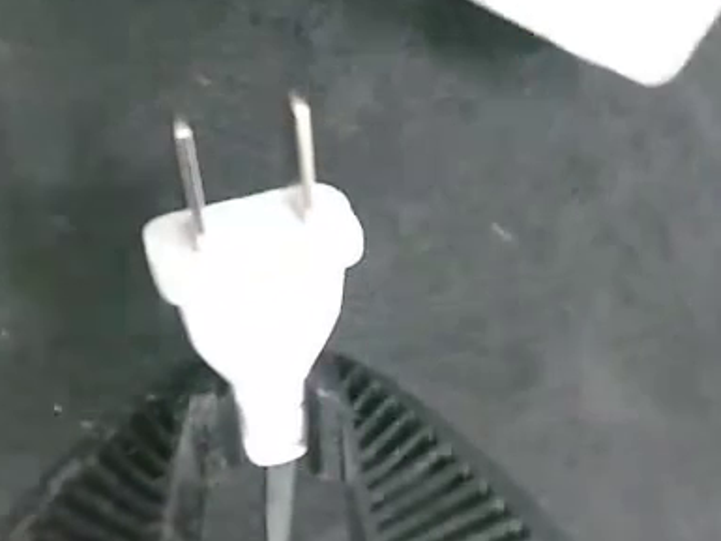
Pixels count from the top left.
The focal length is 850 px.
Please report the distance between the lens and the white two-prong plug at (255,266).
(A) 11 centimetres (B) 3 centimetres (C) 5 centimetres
A
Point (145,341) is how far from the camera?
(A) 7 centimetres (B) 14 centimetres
B
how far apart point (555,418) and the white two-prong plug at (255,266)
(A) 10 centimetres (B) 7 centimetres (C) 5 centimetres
A
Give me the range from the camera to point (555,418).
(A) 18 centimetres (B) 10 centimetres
A
